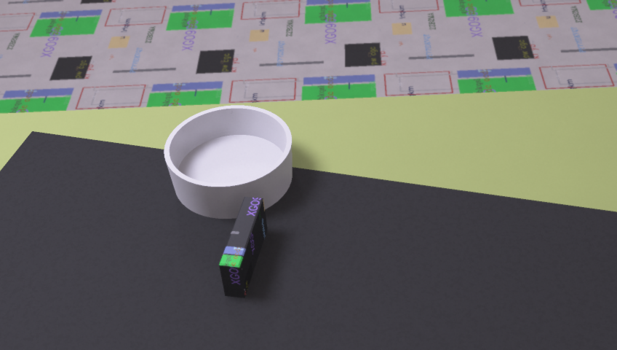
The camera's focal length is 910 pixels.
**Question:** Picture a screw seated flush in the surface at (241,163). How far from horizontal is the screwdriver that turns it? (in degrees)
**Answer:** 90 degrees

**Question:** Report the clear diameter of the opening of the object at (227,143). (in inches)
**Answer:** 3.0 inches

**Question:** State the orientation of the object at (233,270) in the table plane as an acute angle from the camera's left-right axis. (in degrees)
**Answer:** 79 degrees

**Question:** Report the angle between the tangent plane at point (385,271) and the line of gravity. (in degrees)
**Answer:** 90 degrees

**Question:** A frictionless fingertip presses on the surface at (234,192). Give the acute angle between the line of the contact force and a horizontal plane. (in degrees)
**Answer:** 4 degrees

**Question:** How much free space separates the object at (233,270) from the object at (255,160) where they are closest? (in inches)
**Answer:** 0.4 inches

